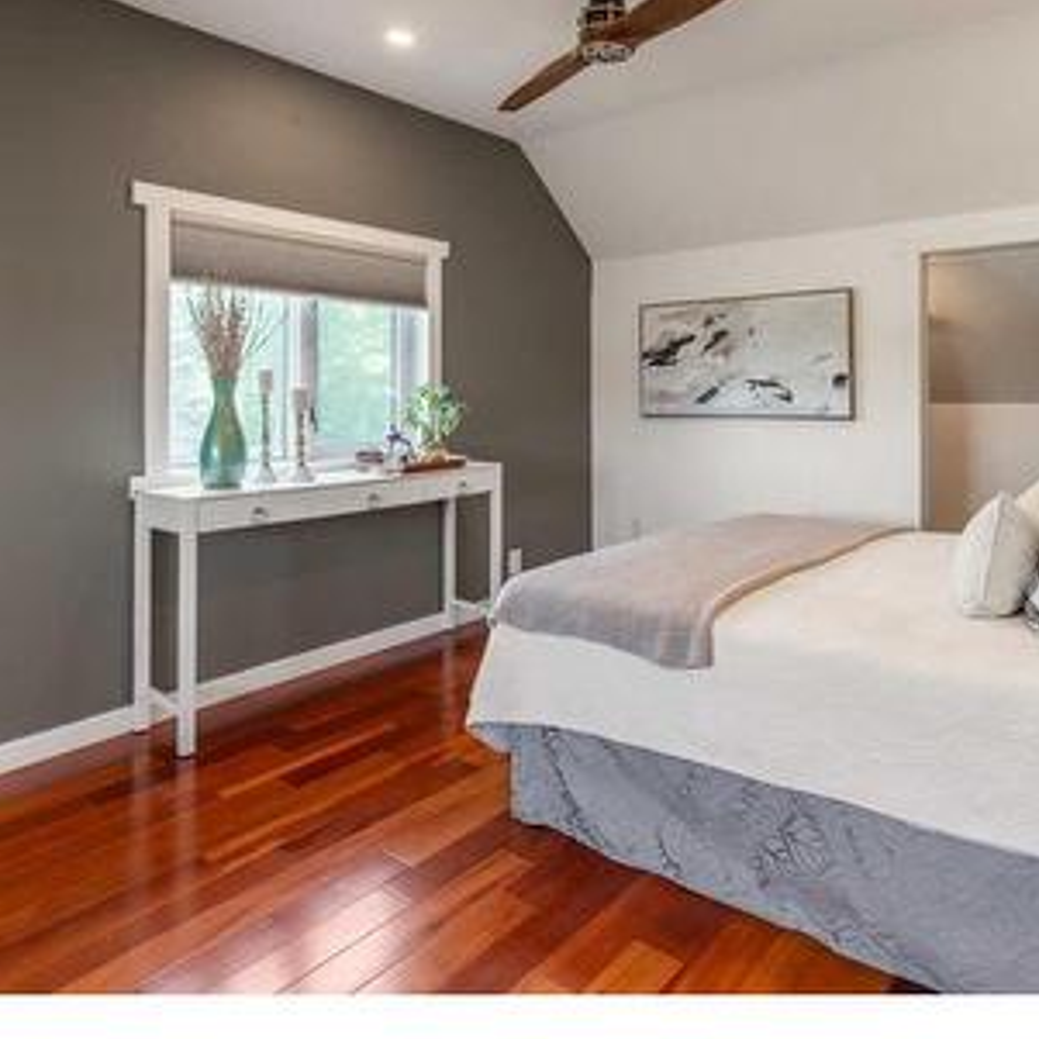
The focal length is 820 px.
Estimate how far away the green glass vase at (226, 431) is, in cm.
289.9
